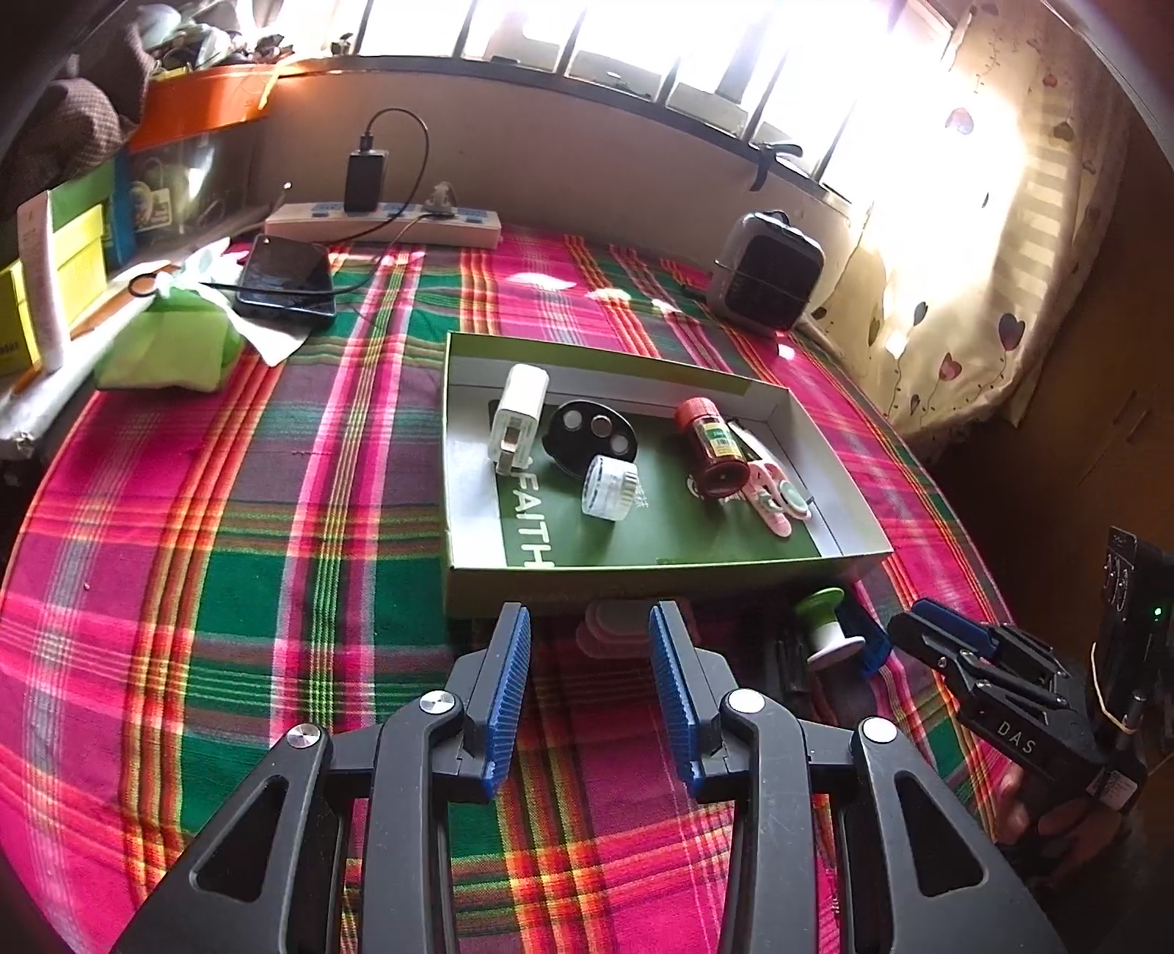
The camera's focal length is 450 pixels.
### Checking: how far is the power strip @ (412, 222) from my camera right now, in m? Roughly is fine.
0.36 meters

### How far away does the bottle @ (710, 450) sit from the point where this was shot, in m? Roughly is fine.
0.23 meters

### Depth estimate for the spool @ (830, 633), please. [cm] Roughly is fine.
18 centimeters

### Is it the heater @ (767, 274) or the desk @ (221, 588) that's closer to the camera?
the desk

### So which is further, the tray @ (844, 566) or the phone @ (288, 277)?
the phone

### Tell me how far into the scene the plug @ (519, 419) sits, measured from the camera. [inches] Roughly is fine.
8 inches

